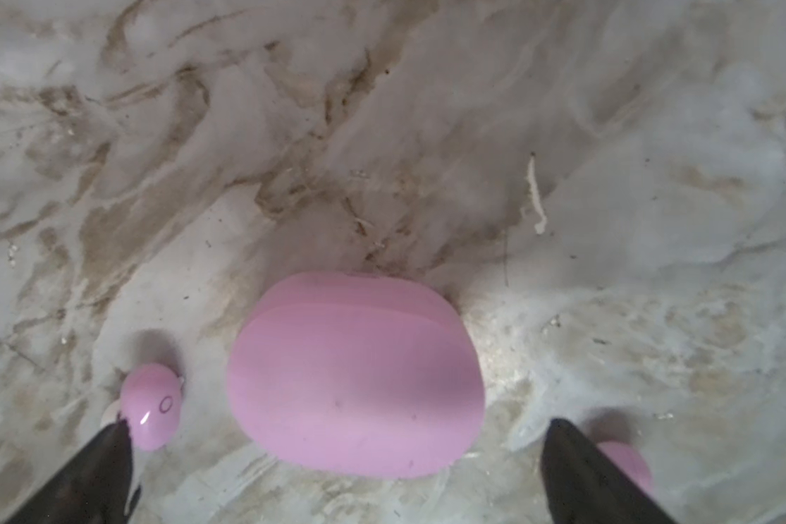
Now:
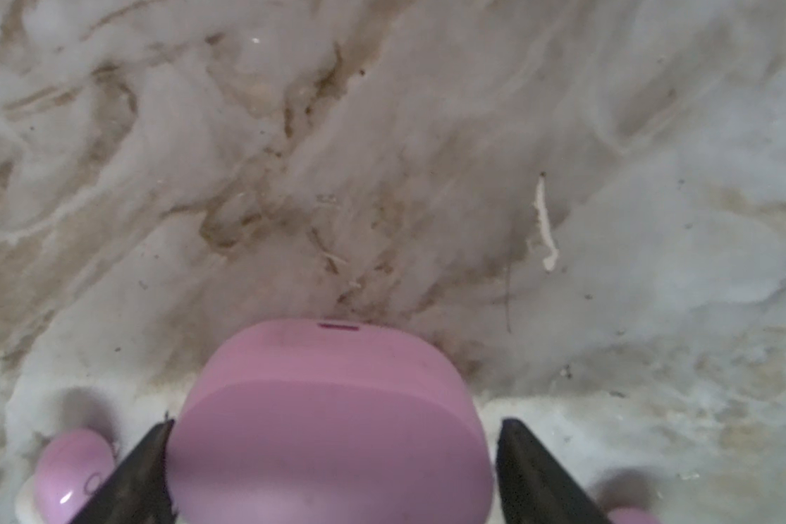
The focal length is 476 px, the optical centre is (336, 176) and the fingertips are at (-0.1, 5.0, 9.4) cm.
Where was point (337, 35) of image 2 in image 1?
[367, 43]
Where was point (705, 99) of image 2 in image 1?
[664, 93]
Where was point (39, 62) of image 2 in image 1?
[135, 64]
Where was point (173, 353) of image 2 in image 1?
[230, 301]
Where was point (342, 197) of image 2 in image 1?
[370, 172]
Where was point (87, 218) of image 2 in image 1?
[166, 188]
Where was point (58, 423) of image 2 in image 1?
[134, 360]
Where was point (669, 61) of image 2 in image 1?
[633, 61]
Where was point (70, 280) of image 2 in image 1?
[151, 239]
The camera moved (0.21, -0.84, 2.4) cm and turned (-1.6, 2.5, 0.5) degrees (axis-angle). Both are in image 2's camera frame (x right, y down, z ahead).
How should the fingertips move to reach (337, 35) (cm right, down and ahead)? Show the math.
Match in image 1: (367, 43)
Lens distortion: small
With the camera's turn undone = (367, 43) rotated by (1.6, -2.5, -0.5) degrees = (345, 29)
Disparity in x = 345 - 337 = 8 px, too small to triangulate
Depth: about 9.0 cm
Right of the camera: about 0.0 cm
Down from the camera: about -2.5 cm
From the fingertips = (right, down, depth) - fingertips = (0.0, -2.5, 9.0) - (-0.1, 5.0, 9.4) = (0.1, -7.5, -0.4) cm
Between the fingers? no
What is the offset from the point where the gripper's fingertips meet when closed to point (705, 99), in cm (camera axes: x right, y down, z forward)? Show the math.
Match in image 1: (664, 93)
Lens distortion: small
With the camera's turn undone = (664, 93) rotated by (1.6, -2.5, -0.5) degrees = (635, 79)
Disparity in x = 635 - 705 = -70 px
Pixels from centre = 635 - 336 = 299 px
Depth = (focal length * move right - pixels from centre * move ahead) / disparity = (476 * 0.21 - 299 * 2.4) / (-70) = (99.96 - 717.6) / (-70) = -617.64 / (-70) = 8.8 cm
Right of the camera = (x - centre x) * depth / focal length = (705 - 336) * 8.8 / 476 = 6.8 cm
Down from the camera = (y - centre y) * depth / focal length = (99 - 176) * 8.8 / 476 = -1.4 cm
From the fingertips = (right, down, depth) - fingertips = (6.8, -1.4, 8.8) - (-0.1, 5.0, 9.4) = (6.9, -6.4, -0.6) cm
Between the fingers? no
